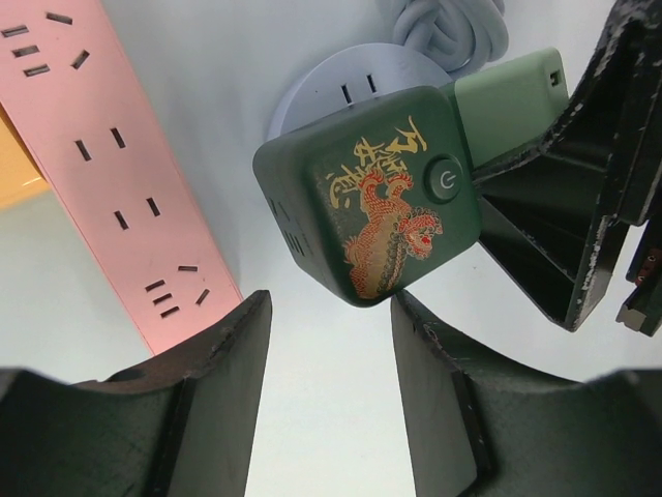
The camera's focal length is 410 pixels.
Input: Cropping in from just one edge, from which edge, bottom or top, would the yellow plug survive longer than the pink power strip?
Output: top
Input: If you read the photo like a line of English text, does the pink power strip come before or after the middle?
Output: before
